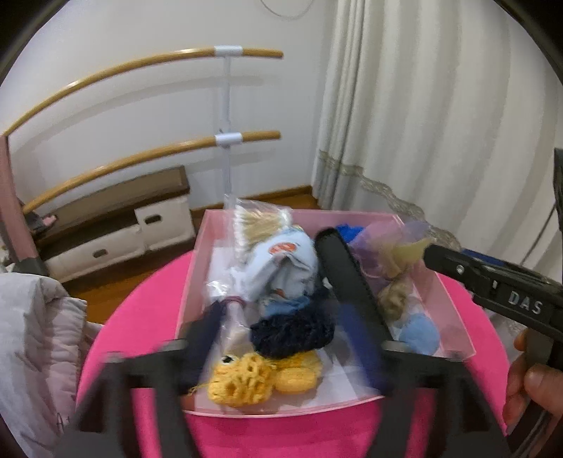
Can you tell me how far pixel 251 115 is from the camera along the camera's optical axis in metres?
1.194

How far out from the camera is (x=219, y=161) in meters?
1.316

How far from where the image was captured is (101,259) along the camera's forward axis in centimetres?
97.2

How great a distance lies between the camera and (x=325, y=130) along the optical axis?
1.415 metres

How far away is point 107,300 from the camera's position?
101.5 centimetres

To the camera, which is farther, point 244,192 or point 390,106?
point 244,192

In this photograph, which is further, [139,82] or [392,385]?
[139,82]

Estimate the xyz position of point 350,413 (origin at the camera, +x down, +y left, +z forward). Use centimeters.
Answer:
(15.9, -6.8, 15.1)

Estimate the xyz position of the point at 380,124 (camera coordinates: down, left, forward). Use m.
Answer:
(-0.635, -0.555, 0.963)

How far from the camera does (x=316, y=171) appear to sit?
1.659 m

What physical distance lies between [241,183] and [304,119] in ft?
2.109

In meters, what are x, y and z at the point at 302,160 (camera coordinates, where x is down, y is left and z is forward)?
(-0.636, -0.197, 1.609)

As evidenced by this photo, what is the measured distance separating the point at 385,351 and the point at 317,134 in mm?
1690

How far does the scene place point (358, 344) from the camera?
75 millimetres

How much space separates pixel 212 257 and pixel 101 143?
1205 millimetres

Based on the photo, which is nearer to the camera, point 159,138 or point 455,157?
point 455,157

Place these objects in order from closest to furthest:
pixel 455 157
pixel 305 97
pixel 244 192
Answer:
pixel 455 157 < pixel 305 97 < pixel 244 192

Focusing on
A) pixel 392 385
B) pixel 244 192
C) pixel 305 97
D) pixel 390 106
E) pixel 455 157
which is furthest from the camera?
pixel 244 192

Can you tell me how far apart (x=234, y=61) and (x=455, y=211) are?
1358 mm

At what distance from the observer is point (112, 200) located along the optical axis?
3.002 ft

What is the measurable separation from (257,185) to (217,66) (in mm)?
910

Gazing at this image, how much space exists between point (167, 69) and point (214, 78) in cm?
27.9

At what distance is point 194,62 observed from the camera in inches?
31.75
